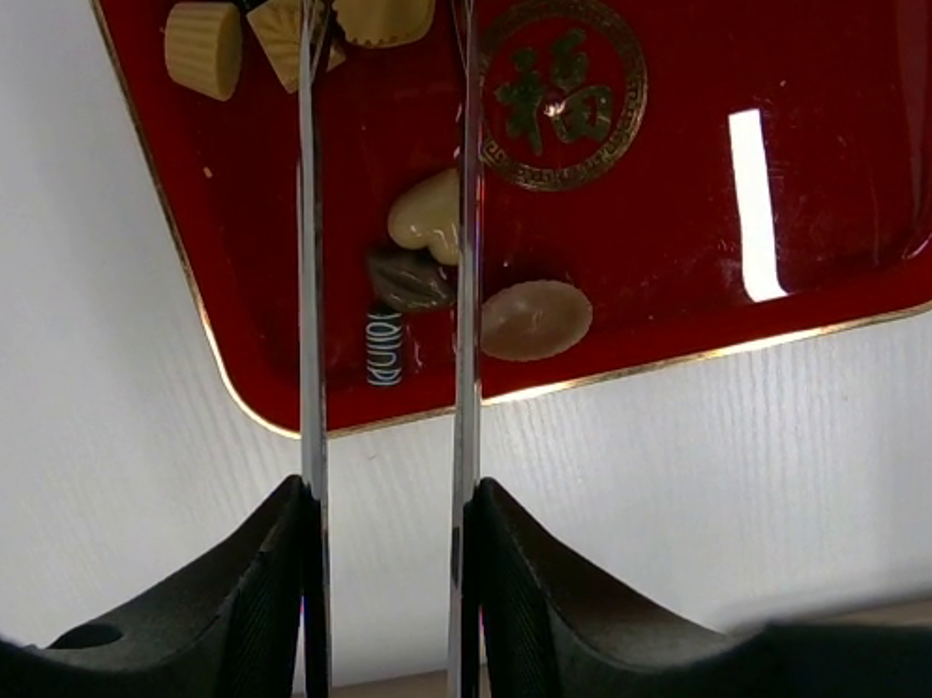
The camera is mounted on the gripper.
Input: Would shifting the gold emblem to the right, in the camera's view, reduce its clearance from the tan cup?
Output: No.
Input: If the tan cup were in the middle of the frame, which direction, right or left, would the camera turn to put the gold emblem there instead?
Output: Right.
